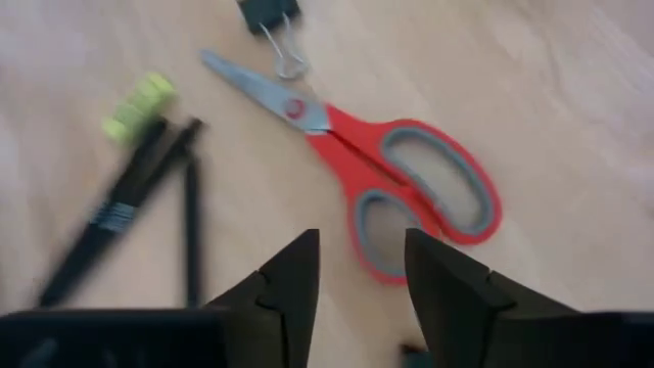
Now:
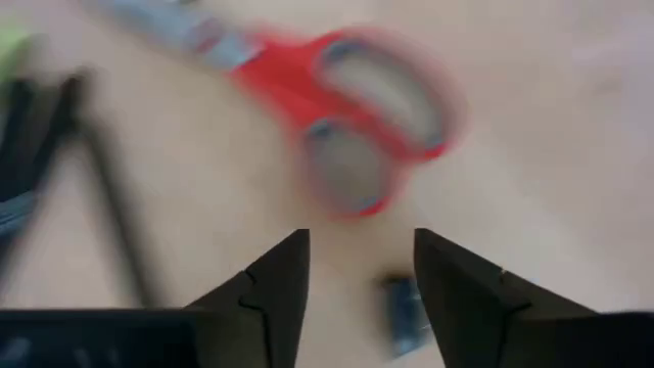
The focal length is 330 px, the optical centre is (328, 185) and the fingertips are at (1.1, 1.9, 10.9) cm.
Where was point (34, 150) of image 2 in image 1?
[148, 174]
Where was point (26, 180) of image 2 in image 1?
[136, 194]
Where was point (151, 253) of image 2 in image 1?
[210, 271]
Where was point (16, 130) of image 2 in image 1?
[143, 157]
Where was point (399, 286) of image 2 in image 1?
[416, 355]
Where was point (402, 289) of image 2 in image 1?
[418, 357]
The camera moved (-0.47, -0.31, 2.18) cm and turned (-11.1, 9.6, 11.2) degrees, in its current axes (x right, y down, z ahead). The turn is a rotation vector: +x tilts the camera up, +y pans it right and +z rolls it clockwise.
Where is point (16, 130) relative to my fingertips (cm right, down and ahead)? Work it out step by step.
In image 1: (143, 157)
Lens distortion: small
Without the rotation = (143, 157) rotated by (11.1, -9.6, -11.2) degrees = (47, 132)
Disparity in x = 47 - 16 = 31 px
Pixels from centre = 47 - 328 = -281 px
Depth = (focal length * move right - pixels from centre * move ahead) / disparity = (330 * (-0.47) - (-281) * 2.18) / 31 = (-155.1 - (-612.58)) / 31 = 457.48 / 31 = 14.8 cm
Right of the camera ≈ -14.2 cm
Down from the camera ≈ -2.5 cm
From the fingertips = (right, down, depth) - fingertips = (-14.2, -2.5, 14.8) - (1.1, 1.9, 10.9) = (-15.3, -4.4, 3.9) cm
If I closed now, would that point be between the fingertips? no
